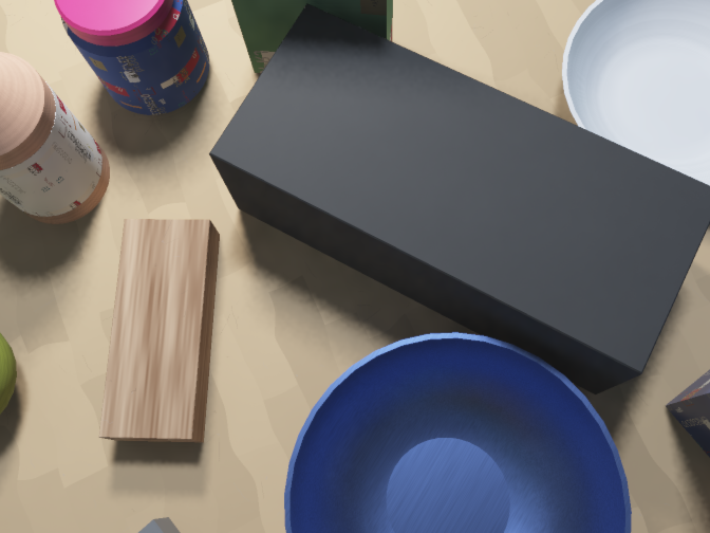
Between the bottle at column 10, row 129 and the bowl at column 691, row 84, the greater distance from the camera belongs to the bowl.
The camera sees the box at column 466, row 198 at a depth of 40.1 cm.
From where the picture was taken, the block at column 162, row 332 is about 44.6 cm away.
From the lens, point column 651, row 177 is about 40.0 cm away.
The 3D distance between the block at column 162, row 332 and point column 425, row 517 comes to 19.1 cm.
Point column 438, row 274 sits 39.6 cm from the camera.
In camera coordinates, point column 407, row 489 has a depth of 43.9 cm.
